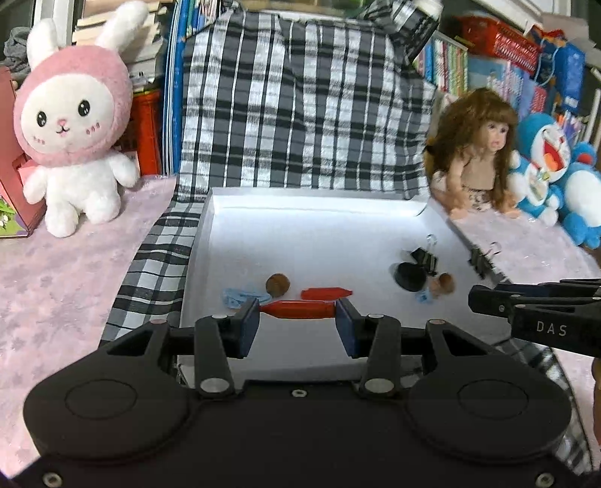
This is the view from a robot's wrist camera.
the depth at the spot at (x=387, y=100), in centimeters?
Looks like 38.7 centimeters.
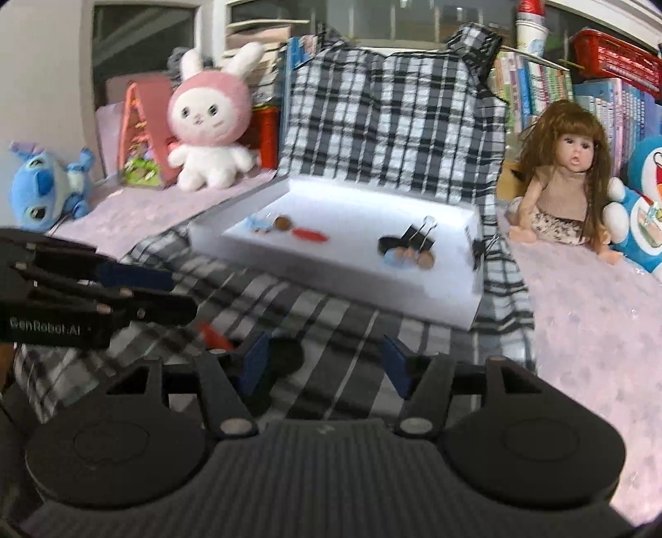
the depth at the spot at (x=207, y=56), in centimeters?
Looks like 75.7 centimeters.
